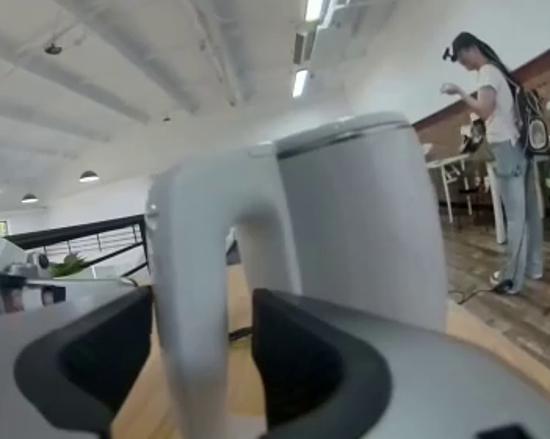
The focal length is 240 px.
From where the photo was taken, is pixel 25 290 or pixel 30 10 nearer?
pixel 25 290

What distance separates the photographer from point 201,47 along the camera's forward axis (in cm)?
310.3

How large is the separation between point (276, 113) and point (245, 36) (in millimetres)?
2843

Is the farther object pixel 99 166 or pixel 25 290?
pixel 99 166

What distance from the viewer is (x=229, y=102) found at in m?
5.742

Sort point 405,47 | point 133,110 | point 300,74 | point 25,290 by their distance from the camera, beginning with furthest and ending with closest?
1. point 133,110
2. point 300,74
3. point 405,47
4. point 25,290

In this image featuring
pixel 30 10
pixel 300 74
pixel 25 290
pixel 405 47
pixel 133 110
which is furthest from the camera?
pixel 133 110

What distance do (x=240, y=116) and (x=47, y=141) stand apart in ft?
18.949

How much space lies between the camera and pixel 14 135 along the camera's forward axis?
3.316m

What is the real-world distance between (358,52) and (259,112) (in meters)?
2.899

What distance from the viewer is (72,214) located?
6.318 meters

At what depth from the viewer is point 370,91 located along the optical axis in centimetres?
476.0

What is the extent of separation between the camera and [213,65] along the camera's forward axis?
371.1 centimetres

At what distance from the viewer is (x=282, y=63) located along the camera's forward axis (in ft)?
14.691

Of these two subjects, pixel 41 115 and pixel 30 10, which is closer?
pixel 30 10

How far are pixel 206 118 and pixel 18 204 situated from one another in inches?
287.46

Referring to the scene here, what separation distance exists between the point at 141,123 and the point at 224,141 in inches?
98.84

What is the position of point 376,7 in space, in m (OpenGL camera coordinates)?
(1.825, 3.066, -2.814)

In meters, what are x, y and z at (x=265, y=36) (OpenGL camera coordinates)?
(0.020, 3.099, -3.392)

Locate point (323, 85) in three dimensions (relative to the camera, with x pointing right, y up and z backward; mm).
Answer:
(1423, 3367, -5686)

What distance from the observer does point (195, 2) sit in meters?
2.065

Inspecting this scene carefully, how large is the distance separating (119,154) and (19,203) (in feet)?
13.936

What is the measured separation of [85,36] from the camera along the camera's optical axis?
181.6 cm
